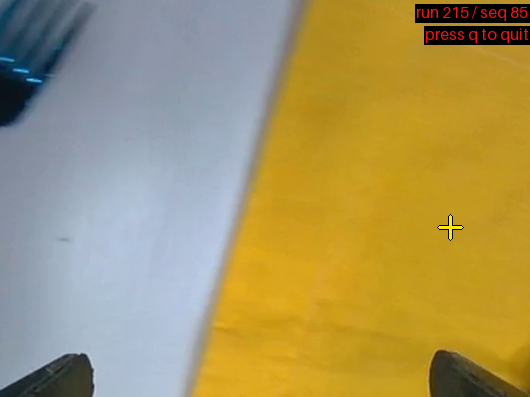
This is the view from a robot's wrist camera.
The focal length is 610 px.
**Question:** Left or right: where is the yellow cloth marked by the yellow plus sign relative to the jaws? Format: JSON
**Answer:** {"answer": "right"}

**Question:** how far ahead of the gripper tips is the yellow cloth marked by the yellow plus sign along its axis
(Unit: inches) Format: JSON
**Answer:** {"answer_in": 4.4}

